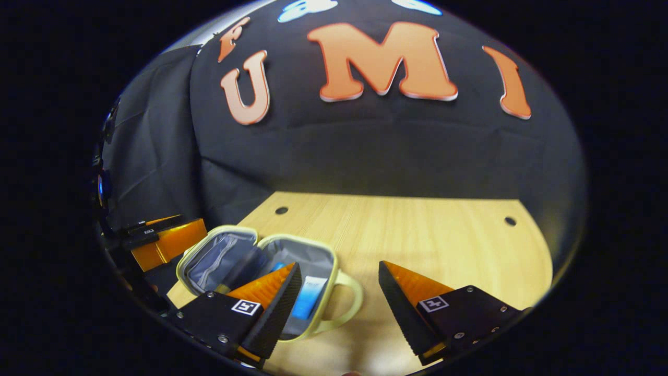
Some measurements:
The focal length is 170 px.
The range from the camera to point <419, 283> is 9.3cm.
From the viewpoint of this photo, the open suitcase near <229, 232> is 41.8cm away.
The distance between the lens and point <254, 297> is 7.9cm.
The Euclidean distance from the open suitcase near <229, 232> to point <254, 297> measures 43.4cm.
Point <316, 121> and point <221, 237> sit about 47.9cm from each other.
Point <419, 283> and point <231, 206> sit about 89.5cm from each other.
